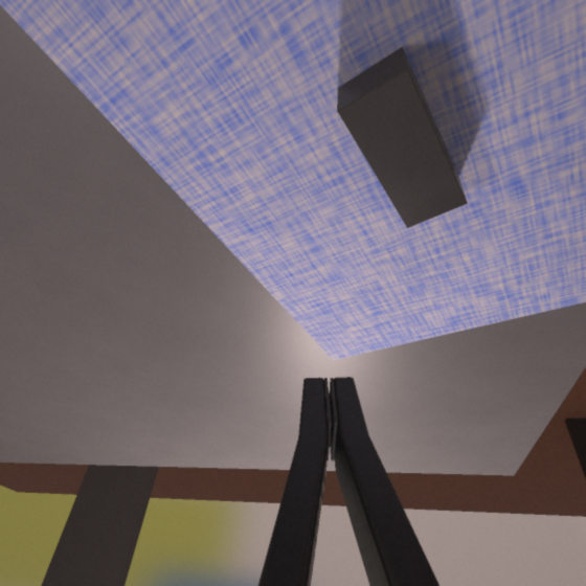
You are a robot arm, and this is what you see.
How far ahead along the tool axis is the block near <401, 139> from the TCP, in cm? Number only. 10.6
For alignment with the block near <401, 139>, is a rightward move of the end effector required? yes
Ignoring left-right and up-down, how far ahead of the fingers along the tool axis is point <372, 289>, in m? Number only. 0.151
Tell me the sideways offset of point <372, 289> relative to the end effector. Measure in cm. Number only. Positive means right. 4.9
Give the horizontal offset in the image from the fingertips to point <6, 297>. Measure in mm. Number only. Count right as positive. -258
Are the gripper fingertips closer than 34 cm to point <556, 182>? yes
